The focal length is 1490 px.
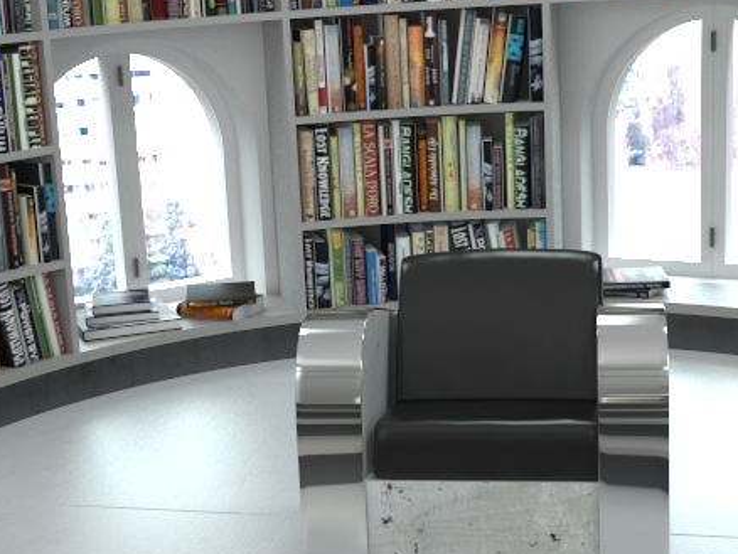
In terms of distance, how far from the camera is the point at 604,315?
11.0ft

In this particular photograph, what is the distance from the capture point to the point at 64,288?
5100mm

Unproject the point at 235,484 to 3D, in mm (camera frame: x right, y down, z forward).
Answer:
(-388, 600, 4293)

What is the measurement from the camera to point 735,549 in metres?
3.69

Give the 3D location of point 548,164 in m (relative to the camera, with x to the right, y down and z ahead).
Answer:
(0.65, -0.41, 5.50)

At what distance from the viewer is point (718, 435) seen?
454 centimetres

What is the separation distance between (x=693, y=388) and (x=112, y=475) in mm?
1951

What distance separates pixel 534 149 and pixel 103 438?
6.31ft

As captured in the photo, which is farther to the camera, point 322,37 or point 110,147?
point 110,147

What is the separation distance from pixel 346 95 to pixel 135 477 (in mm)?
1785

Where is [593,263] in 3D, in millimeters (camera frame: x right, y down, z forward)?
(561, -33, 3776)

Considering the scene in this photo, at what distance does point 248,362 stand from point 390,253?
676mm

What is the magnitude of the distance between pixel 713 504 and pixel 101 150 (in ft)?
66.8

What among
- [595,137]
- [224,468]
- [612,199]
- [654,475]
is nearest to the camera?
[654,475]

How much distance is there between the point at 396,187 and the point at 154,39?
1.06 m

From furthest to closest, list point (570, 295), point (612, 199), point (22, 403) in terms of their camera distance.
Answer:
1. point (612, 199)
2. point (22, 403)
3. point (570, 295)

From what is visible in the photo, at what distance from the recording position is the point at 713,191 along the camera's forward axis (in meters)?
5.76

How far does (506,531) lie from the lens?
3348mm

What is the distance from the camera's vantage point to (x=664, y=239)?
28.7 metres

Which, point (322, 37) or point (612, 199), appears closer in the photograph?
point (322, 37)

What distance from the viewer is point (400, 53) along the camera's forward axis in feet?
18.1

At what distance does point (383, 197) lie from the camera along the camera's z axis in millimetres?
5590

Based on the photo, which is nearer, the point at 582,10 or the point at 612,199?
the point at 582,10
